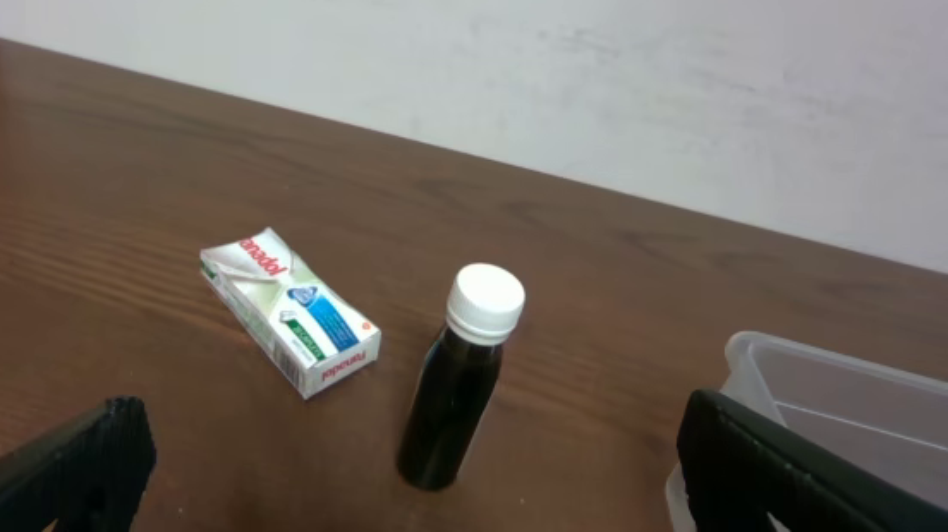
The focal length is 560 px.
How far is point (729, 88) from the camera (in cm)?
53.5
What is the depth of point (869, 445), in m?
0.263
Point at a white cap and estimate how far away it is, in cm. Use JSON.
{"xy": [488, 290], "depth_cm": 22.3}
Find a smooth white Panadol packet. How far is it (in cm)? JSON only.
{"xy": [313, 333], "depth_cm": 29.5}
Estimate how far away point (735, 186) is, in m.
0.583
